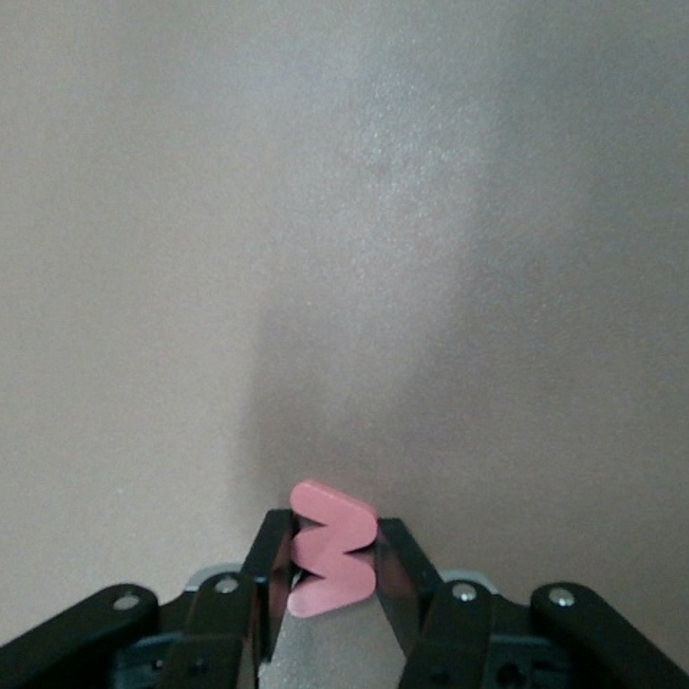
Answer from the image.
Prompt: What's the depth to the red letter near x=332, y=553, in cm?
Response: 14.9 cm

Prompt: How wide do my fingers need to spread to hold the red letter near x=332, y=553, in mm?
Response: 20 mm

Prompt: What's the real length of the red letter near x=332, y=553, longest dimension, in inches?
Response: 1.3 in

